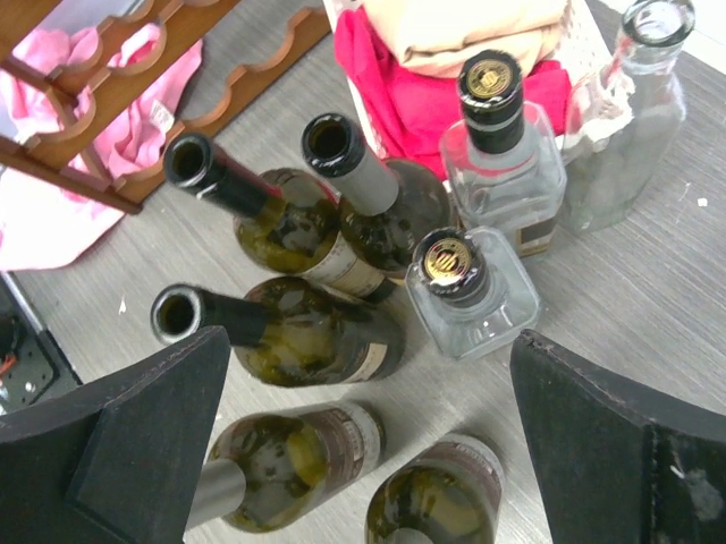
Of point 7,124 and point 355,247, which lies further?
point 7,124

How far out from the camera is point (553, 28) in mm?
421

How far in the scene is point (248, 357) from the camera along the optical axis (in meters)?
0.31

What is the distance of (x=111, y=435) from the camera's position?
0.09 metres

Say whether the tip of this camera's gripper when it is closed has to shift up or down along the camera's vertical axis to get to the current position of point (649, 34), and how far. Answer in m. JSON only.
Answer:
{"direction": "up", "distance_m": 0.126}

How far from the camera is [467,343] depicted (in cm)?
27.8

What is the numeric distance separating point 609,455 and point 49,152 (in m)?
0.56

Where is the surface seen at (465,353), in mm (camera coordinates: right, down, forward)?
(60, 47, 282)

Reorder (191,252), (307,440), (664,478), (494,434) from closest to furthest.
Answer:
(664,478) → (307,440) → (494,434) → (191,252)

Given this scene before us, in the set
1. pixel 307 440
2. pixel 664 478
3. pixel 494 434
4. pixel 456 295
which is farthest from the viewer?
pixel 494 434

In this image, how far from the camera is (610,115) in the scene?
0.877 ft

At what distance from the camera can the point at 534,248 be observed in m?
0.40

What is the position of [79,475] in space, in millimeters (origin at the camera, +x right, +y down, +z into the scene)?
(-44, 32, 77)

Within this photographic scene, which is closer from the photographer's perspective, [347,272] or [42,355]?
[347,272]

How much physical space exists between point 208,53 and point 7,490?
0.67 m

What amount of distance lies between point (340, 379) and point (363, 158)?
0.628 feet

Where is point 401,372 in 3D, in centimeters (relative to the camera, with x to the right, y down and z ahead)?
(3.8, 9.9, 48.3)

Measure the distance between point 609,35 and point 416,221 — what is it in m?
0.34

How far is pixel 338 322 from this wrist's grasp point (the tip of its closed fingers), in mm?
174

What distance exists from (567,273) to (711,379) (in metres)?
0.14

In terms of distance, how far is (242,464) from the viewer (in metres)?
0.29

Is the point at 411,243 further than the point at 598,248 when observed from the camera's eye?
No

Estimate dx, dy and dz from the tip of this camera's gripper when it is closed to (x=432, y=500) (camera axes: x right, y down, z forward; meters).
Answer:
(0.037, 0.103, 0.111)

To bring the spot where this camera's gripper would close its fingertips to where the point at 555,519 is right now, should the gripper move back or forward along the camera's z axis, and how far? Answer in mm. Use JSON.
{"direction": "back", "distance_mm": 37}

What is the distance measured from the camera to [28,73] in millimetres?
623

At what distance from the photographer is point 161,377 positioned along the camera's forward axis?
105mm

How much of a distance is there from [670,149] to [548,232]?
18.5 cm
